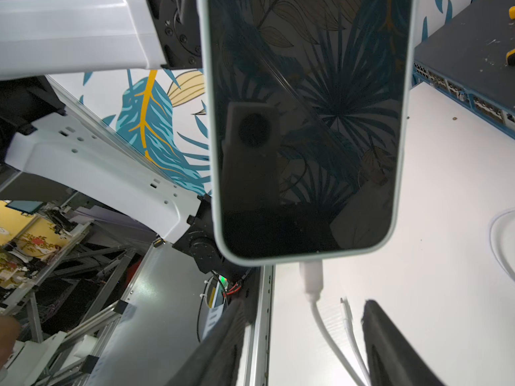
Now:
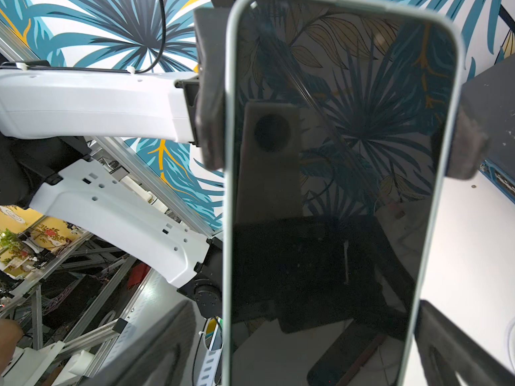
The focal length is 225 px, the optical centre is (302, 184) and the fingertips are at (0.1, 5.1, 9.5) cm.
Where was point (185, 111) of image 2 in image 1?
[151, 25]
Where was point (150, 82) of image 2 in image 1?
out of view
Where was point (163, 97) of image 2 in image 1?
[125, 10]
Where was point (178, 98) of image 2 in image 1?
[142, 10]
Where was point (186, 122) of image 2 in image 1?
[154, 39]
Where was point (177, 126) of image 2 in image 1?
[145, 45]
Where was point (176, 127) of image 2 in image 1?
[144, 47]
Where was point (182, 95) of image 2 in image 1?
[145, 6]
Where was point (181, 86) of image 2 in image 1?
out of view
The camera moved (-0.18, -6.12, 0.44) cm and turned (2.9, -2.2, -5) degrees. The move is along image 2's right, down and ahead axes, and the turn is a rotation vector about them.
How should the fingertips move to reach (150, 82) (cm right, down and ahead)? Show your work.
Match in image 1: out of view, so can't triangulate
Estimated depth ~ 19.7 cm
Right of the camera ~ -13.4 cm
Down from the camera ~ -8.3 cm
Offset = (right, down, depth) - fingertips = (-13.4, -8.3, 19.7) - (0.1, 5.1, 9.5) = (-13.5, -13.4, 10.2) cm
Would the fingertips close on that exact spot? no
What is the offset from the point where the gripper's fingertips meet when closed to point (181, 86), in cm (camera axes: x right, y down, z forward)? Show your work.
Match in image 1: out of view, so can't triangulate
Estimated depth ~ 19.5 cm
Right of the camera ~ -10.5 cm
Down from the camera ~ -7.9 cm
Offset = (right, down, depth) - fingertips = (-10.5, -7.9, 19.5) - (0.1, 5.1, 9.5) = (-10.6, -13.0, 10.0) cm
Would the fingertips close on that exact spot? no
